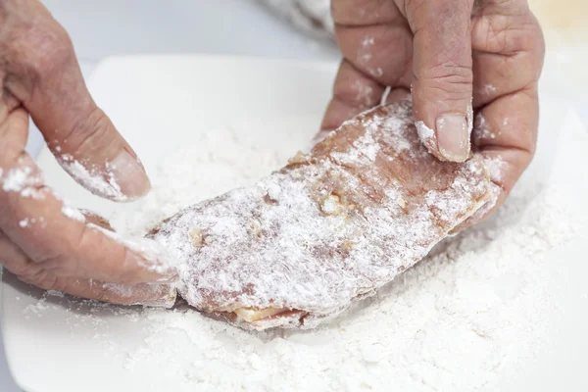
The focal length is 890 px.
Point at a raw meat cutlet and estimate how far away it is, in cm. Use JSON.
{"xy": [321, 224], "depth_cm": 31.2}
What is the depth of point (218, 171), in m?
0.372
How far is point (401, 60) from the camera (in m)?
0.389
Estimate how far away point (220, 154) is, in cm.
38.1
